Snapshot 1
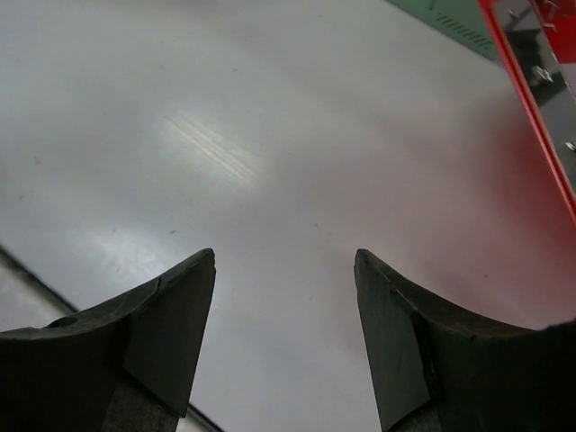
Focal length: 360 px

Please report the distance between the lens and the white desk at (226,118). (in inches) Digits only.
14.2

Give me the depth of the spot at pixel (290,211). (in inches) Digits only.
13.4

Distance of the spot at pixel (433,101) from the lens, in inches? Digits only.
14.1

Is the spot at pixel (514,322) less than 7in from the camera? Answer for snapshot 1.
No

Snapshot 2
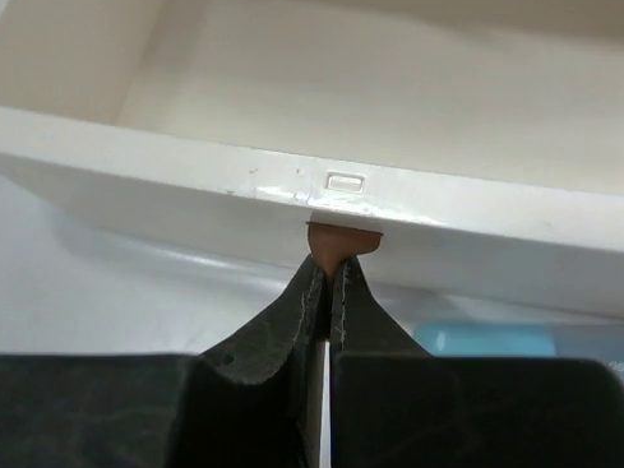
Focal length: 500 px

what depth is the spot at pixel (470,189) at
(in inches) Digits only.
4.1

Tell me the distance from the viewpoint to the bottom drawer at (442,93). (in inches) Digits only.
7.7

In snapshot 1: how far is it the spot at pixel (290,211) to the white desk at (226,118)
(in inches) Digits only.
4.6

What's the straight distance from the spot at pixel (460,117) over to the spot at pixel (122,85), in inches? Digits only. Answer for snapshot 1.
13.9

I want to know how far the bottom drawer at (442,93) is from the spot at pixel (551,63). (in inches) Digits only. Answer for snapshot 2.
1.9

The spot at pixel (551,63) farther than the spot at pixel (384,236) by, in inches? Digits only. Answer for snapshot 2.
3.0

